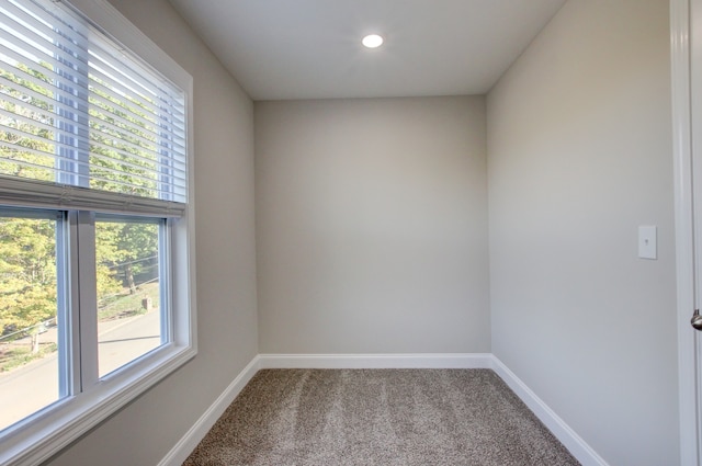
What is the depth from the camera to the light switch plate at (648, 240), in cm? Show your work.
Edge pixels: (648, 225), (648, 259)
True size across the line of sight ≈ 13.7 cm
Size in pixels = 259 − 225 = 34 px
Focal length ≈ 310 px
Distance = focal length × true size ÷ size in pixels = 310 × 13.7 ÷ 34 = 124.9 cm
